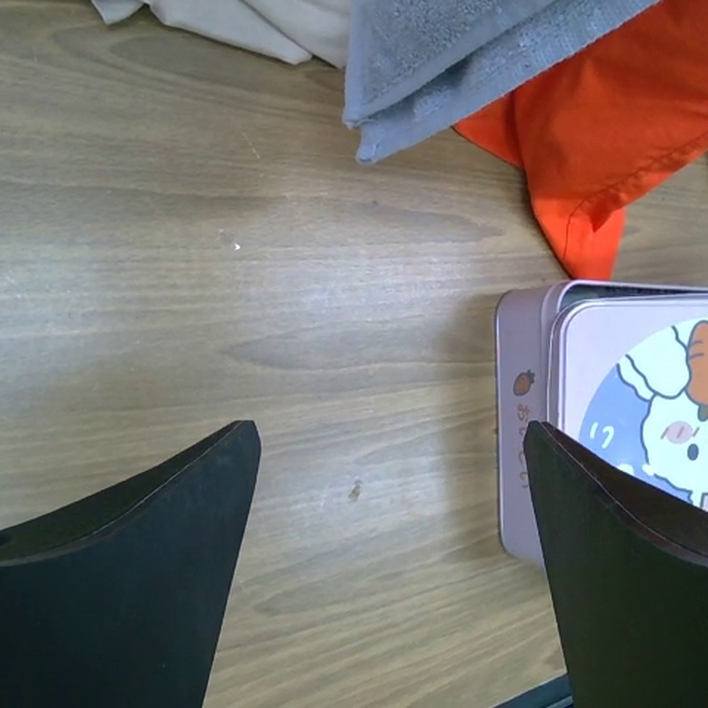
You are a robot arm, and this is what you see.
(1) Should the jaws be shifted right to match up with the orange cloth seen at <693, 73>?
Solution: yes
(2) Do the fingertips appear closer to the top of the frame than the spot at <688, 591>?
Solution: yes
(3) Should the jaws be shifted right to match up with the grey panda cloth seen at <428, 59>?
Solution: yes
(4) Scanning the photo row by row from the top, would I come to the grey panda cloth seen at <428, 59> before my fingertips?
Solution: yes
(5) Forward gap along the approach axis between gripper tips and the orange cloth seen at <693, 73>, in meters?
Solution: approximately 0.192 meters
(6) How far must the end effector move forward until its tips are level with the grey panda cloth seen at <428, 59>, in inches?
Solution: approximately 4.7 inches
